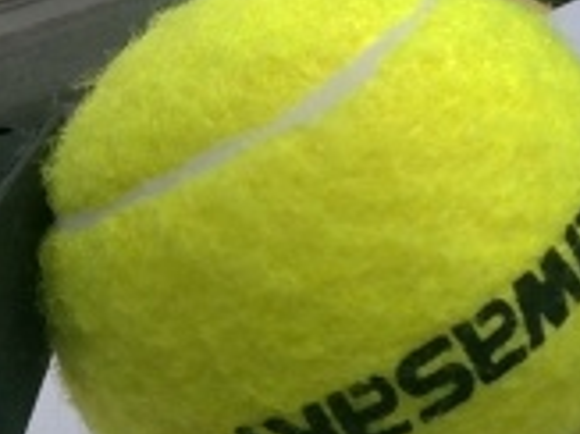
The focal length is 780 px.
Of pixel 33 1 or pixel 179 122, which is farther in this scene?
pixel 33 1

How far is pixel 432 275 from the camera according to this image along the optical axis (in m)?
0.073

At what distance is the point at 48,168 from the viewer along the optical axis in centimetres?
9.6

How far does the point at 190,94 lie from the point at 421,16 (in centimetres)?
2.5

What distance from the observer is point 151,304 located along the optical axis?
80 millimetres

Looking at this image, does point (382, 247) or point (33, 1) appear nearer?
point (382, 247)

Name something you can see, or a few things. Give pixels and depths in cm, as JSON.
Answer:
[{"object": "yellow tennis ball", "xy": [354, 243], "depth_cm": 7.3}]

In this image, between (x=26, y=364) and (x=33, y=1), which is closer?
(x=26, y=364)

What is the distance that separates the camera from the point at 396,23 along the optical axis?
0.080 meters

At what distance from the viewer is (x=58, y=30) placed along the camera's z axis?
177.7 cm

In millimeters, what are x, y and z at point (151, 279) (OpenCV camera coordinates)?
(-14, 6, 79)

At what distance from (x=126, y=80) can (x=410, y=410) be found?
1.89 inches

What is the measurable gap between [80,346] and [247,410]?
0.023 m

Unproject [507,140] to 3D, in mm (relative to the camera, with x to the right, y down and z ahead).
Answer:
(21, -8, 77)

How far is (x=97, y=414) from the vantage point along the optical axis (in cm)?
8.9

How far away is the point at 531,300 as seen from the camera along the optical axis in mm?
76

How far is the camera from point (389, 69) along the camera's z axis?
0.076 m
